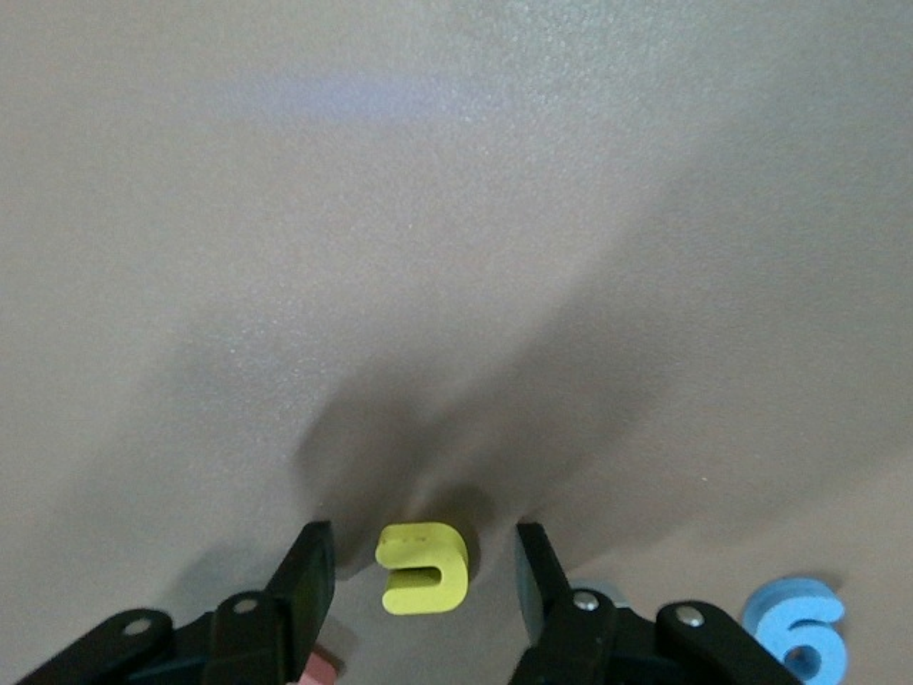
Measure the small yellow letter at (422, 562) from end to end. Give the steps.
Physical span ≈ 2.4 cm
Edge pixels: (420, 523), (425, 614)
Span in pixels = sqrt((425 - 420)^2 + (614 - 523)^2) = 91 px
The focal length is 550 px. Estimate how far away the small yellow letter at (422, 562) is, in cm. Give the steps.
Depth = focal length * physical span / span in pixels = 550 * 2.4 / 91 = 14.5 cm
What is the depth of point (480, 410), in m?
0.145
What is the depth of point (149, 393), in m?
0.149
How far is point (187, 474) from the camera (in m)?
0.154
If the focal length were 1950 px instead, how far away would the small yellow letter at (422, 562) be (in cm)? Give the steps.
Depth = focal length * physical span / span in pixels = 1950 * 2.4 / 91 = 51.4 cm
